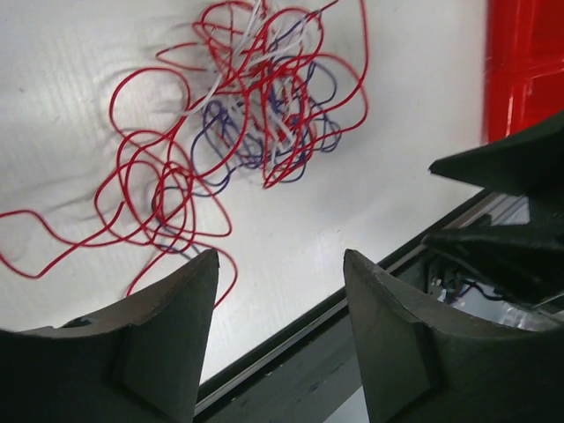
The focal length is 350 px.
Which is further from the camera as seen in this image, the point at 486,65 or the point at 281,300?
the point at 486,65

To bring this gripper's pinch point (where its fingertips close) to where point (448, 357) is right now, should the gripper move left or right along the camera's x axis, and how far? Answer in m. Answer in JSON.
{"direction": "right", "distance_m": 0.028}

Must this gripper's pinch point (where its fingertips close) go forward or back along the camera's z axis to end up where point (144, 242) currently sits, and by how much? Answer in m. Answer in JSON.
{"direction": "forward", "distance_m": 0.071}

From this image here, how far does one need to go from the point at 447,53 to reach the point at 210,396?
0.431 meters

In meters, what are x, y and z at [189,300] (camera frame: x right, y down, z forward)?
(-0.028, 0.025, 0.102)

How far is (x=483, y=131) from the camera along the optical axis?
503 mm

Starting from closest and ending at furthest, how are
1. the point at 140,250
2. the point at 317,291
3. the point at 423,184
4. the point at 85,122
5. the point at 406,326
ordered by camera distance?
1. the point at 406,326
2. the point at 85,122
3. the point at 140,250
4. the point at 317,291
5. the point at 423,184

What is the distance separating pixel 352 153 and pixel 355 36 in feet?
0.330

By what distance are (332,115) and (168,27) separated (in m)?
0.151

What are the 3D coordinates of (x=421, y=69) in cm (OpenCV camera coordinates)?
(14.6, -15.8, 36.6)

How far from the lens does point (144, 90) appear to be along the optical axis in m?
0.199

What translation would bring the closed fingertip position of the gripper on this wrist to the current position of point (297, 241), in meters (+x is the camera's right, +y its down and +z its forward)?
(0.013, 0.005, 0.164)

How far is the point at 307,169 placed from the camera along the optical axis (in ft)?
0.978

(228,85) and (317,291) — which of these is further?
(317,291)

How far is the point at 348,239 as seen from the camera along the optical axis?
1.186 ft

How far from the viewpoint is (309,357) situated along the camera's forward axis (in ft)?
1.209

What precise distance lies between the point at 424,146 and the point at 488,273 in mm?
218

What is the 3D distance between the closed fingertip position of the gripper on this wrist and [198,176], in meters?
0.110

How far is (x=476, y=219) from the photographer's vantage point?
1.869ft

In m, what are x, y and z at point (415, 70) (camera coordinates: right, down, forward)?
(0.138, -0.153, 0.360)

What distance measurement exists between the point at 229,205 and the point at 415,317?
19.6 centimetres

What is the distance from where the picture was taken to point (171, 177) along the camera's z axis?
222 mm

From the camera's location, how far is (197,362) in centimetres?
11.3

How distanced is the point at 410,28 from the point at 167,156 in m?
0.274

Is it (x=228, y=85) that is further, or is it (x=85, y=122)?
(x=228, y=85)

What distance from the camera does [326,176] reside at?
316 mm

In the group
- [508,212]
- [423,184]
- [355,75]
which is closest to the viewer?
[355,75]
